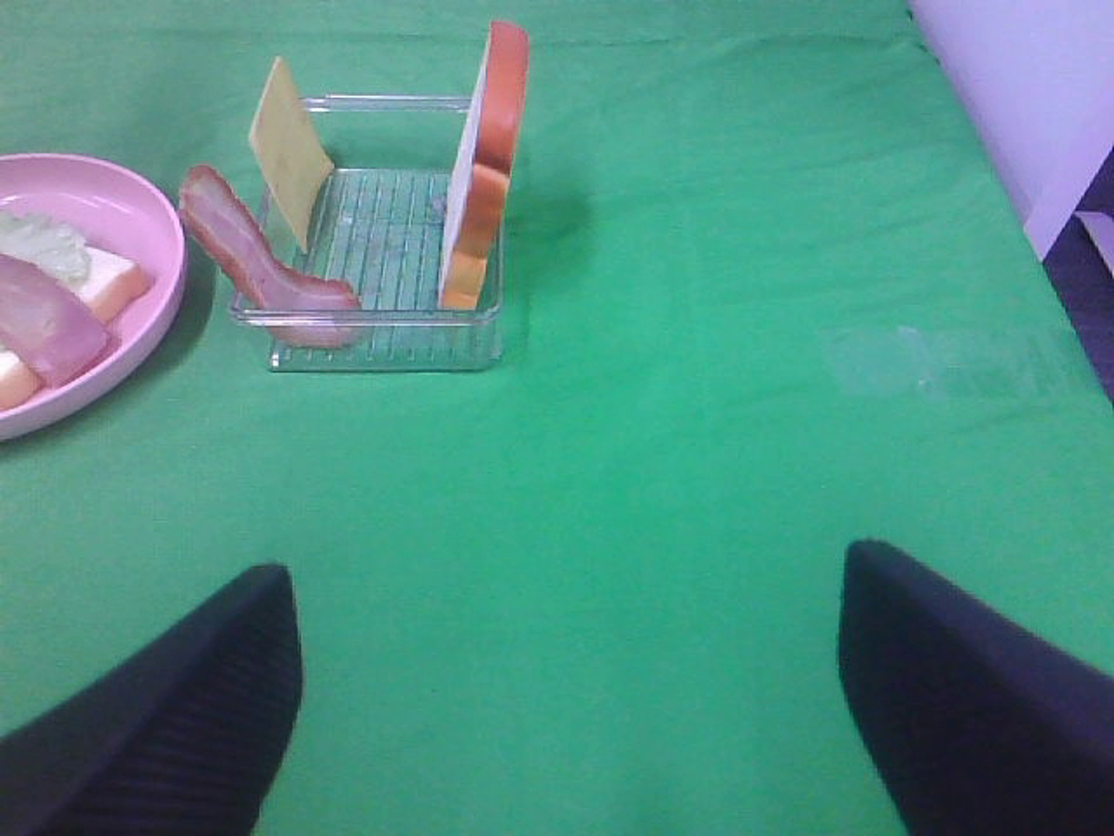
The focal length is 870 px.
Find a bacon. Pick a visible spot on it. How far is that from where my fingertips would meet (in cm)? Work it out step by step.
Where the fingertips would meet: pixel (559, 612), depth ≈ 12.0 cm
Bacon: pixel (47, 326), depth ≈ 44.0 cm
Forward = object depth - fingertip depth = 44.0 - 12.0 = 32.0 cm
Right of the fingertips ≈ -25.5 cm
Down from the fingertips ≈ -6.1 cm
Distance = sqrt(forward^2 + right^2 + down^2) = sqrt(32.0^2 + (-25.5)^2 + (-6.1)^2) = 41.4 cm
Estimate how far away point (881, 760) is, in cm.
10.9
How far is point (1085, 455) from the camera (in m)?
0.441
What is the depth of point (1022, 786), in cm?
7.8
